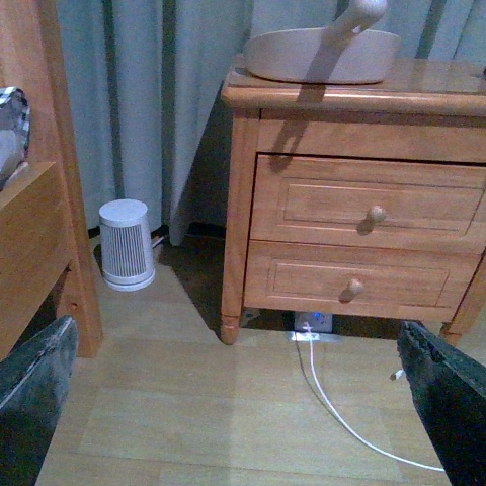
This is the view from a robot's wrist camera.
Prompt: Depth to the nightstand, please. [centimetres] A rough figure will do.
Response: Depth: 62 centimetres.

Prompt: What's the span of the small white heater along its longest direction? [centimetres] A rough figure will do.
Response: Around 21 centimetres long.

Prompt: How wide should I open the fingers to get around the small white heater? [centimetres] A rough figure will do.
Response: Close to 11 centimetres.

Prompt: Range to the small white heater? [centimetres] A rough figure will do.
Response: About 89 centimetres from the camera.

Prompt: Let me know the depth of the dustpan. [centimetres] A rough figure will do.
Response: Approximately 53 centimetres.

